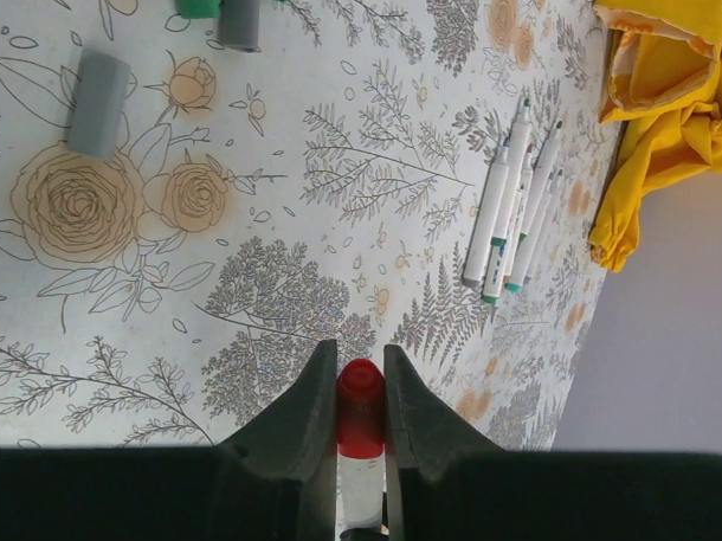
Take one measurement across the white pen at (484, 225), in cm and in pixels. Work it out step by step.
True size ≈ 11.0 cm
Edge pixels: (470, 287), (504, 139)
Apparent size = sqrt((504 - 470)^2 + (287 - 139)^2) = 152 px
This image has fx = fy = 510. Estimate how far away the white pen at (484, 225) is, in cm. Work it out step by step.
Distance from the camera = focal length * true size / apparent size = 510 * 11.0 / 152 = 36.9 cm
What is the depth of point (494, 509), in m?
0.03
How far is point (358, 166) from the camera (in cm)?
25.8
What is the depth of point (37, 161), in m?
0.15
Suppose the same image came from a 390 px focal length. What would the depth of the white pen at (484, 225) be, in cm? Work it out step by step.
Distance from the camera = focal length * true size / apparent size = 390 * 11.0 / 152 = 28.2 cm
